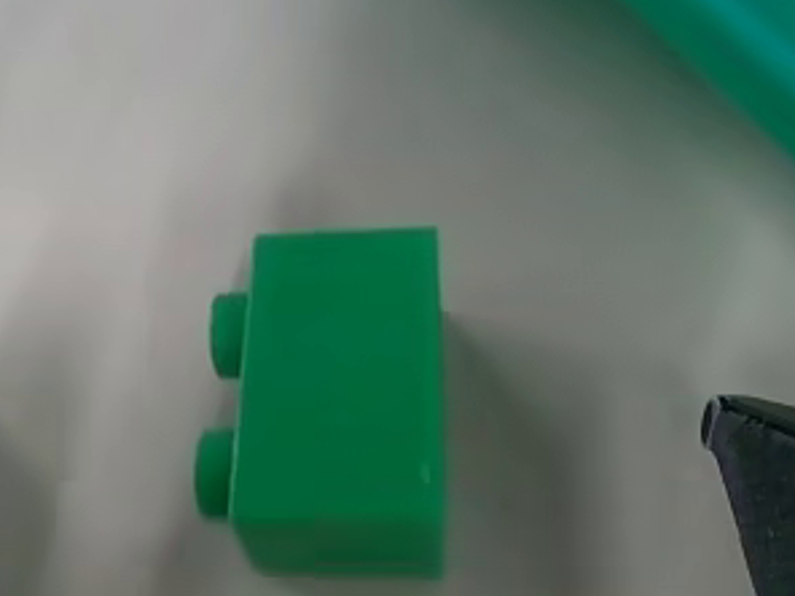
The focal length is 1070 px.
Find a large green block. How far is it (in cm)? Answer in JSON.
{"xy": [329, 471], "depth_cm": 9.1}
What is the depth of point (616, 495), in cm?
10.4
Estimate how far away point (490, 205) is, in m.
0.122
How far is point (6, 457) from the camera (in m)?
0.115
